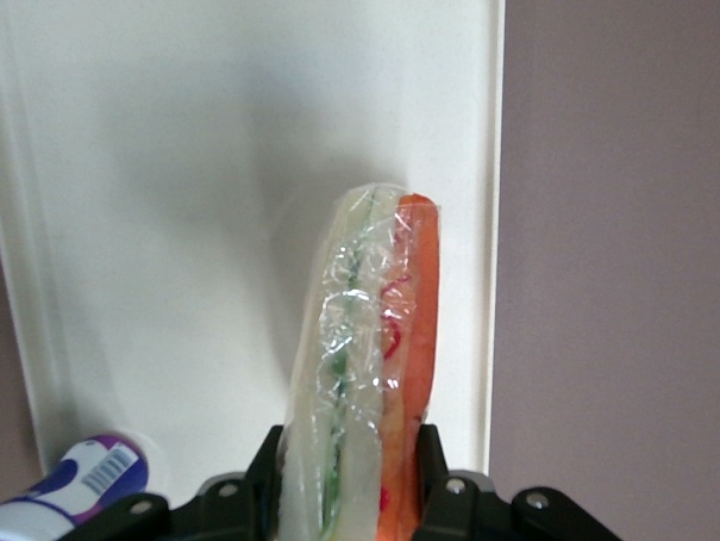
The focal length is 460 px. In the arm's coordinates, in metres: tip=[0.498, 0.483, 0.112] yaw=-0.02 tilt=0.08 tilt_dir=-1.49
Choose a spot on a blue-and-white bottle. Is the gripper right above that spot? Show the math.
Blue-and-white bottle: at (72, 490)
Spot straight below the gripper: (357, 444)
Gap right in the picture ≈ -0.152 m
Gap up in the picture ≈ -0.062 m
Picture right, in the arm's axes = (cos(yaw), sin(yaw)) = (cos(-0.02), sin(-0.02)) = (1.000, -0.020)
Picture up, in the arm's axes = (-sin(yaw), cos(yaw)) = (0.020, 1.000)
Move = gap right * picture right + gap up * picture up = -0.152 * (1.000, -0.020) + (-0.062) * (0.020, 1.000) = (-0.153, -0.059) m
Goal = tip + move = (0.498, 0.483) + (-0.153, -0.059) = (0.345, 0.424) m
Distance to move = sqrt((-0.153)^2 + (-0.059)^2) = 0.164 m
Lined up (within 0.02 m)? 0.164 >= 0.02, so no
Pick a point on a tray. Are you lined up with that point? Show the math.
Tray: at (180, 180)
Spot straight below the gripper: (357, 444)
Gap right in the picture ≈ -0.100 m
Gap up in the picture ≈ 0.092 m
Picture right, in the arm's axes = (cos(yaw), sin(yaw)) = (cos(-0.02), sin(-0.02)) = (1.000, -0.020)
Picture up, in the arm's axes = (-sin(yaw), cos(yaw)) = (0.020, 1.000)
Move = gap right * picture right + gap up * picture up = -0.100 * (1.000, -0.020) + 0.092 * (0.020, 1.000) = (-0.098, 0.094) m
Goal = tip + move = (0.498, 0.483) + (-0.098, 0.094) = (0.400, 0.577) m
Distance to move = sqrt((-0.098)^2 + 0.094^2) = 0.136 m
Lined up (within 0.02 m)? 0.136 >= 0.02, so no
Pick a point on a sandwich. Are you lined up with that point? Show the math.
Sandwich: at (363, 368)
Spot straight below the gripper: (357, 444)
Gap right in the picture ≈ 0.003 m
Gap up in the picture ≈ 0.030 m
Picture right, in the arm's axes = (cos(yaw), sin(yaw)) = (cos(-0.02), sin(-0.02)) = (1.000, -0.020)
Picture up, in the arm's axes = (-sin(yaw), cos(yaw)) = (0.020, 1.000)
Move = gap right * picture right + gap up * picture up = 0.003 * (1.000, -0.020) + 0.030 * (0.020, 1.000) = (0.004, 0.030) m
Goal = tip + move = (0.498, 0.483) + (0.004, 0.030) = (0.502, 0.513) m
Distance to move = sqrt(0.004^2 + 0.030^2) = 0.030 m
Lined up (within 0.02 m)? 0.030 >= 0.02, so no
